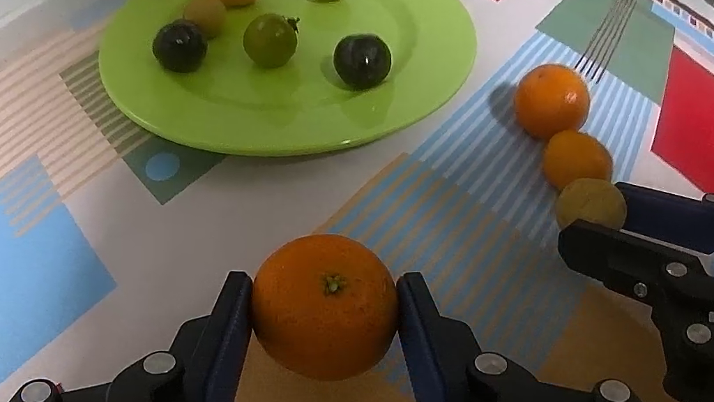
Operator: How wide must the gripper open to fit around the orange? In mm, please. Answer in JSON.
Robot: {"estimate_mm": 38}
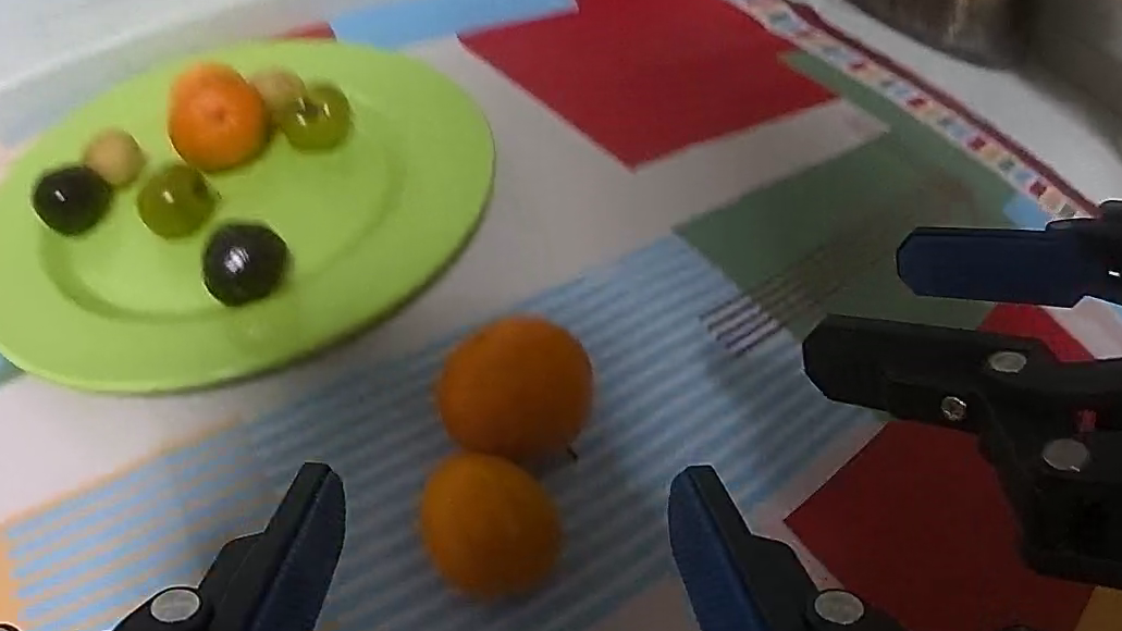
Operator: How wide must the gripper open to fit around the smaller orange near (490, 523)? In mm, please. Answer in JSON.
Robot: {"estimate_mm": 31}
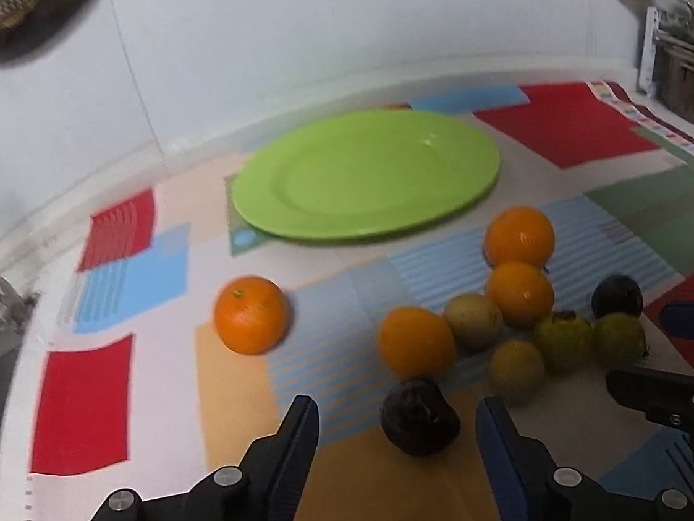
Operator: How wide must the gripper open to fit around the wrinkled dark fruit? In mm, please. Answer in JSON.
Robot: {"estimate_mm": 26}
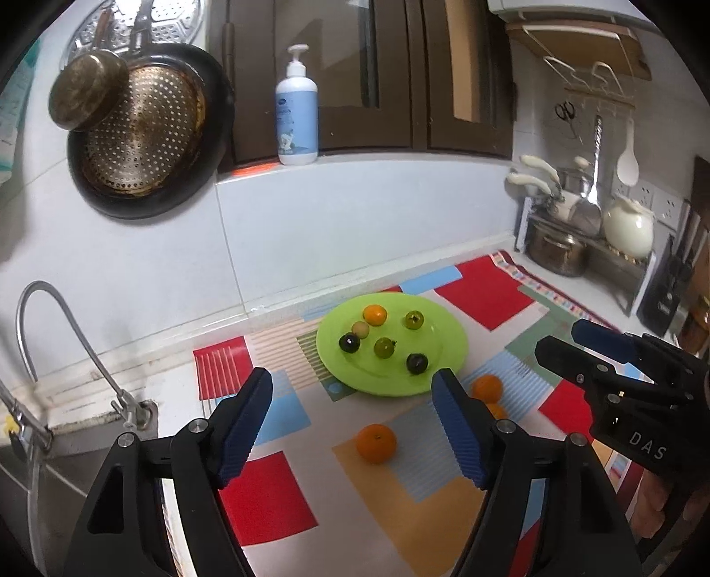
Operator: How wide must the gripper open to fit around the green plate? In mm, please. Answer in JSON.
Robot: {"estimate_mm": 211}
